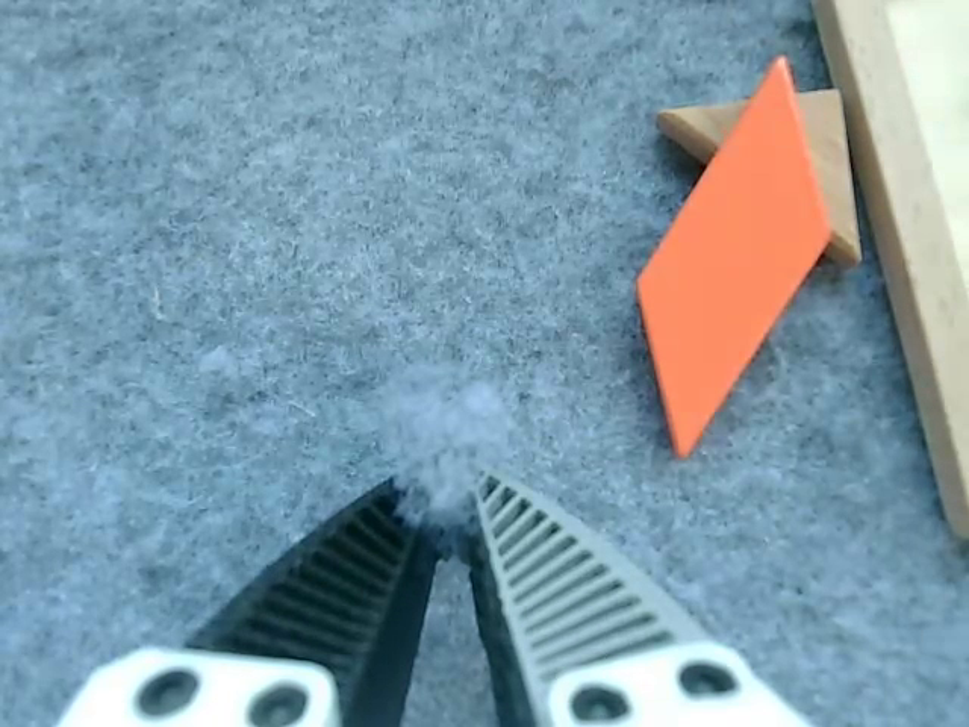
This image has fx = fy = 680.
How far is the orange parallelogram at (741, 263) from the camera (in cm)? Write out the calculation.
Physical size ≈ 2.3 cm
Endpoints: (675, 221), (793, 296)
Size in pixels = sqrt((793 - 675)^2 + (296 - 221)^2) = 140 px
Distance from the camera = focal length * physical size / size in pixels = 680 * 2.3 / 140 = 11.2 cm
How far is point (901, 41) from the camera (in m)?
0.133
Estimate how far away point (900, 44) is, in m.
0.133
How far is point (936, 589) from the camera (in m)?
0.120
